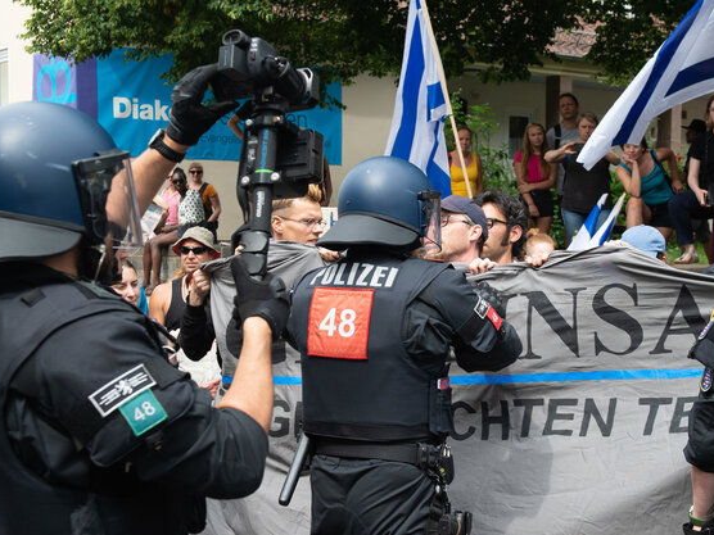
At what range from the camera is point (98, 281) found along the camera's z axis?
228 centimetres

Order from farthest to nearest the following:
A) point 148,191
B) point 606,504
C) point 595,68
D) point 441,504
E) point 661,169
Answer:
1. point 595,68
2. point 661,169
3. point 606,504
4. point 441,504
5. point 148,191

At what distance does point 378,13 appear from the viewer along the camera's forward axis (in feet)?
38.4

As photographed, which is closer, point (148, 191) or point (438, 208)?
point (148, 191)

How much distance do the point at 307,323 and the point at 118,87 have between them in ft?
42.1

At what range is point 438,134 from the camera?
6355 mm

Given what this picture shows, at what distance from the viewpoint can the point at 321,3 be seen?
39.5 feet

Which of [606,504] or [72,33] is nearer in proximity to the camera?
[606,504]

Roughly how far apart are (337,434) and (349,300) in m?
0.52

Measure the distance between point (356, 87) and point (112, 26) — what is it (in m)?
5.22

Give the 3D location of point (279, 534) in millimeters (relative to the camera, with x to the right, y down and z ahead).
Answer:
(-387, 1339, 4625)

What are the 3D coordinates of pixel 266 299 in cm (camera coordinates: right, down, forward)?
(-23, 8, 231)

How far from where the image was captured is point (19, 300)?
206 cm

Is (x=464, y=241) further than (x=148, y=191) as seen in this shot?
Yes

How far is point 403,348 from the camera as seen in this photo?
3467 millimetres

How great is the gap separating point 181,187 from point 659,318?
10796 millimetres

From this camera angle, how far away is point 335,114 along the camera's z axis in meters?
16.2

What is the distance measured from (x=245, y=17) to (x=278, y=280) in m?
10.4

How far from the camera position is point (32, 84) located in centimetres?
1701

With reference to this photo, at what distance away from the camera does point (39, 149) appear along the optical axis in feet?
6.87

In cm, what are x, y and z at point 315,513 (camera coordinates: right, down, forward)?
(-16, 95, 355)

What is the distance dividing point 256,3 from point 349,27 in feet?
4.02

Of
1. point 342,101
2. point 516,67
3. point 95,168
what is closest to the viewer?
point 95,168
